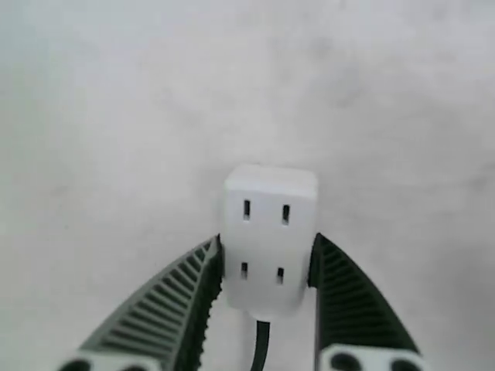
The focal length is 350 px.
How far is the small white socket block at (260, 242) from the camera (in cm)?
11.3
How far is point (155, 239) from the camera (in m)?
0.120
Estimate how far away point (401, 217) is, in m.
0.115
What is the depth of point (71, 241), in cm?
12.3
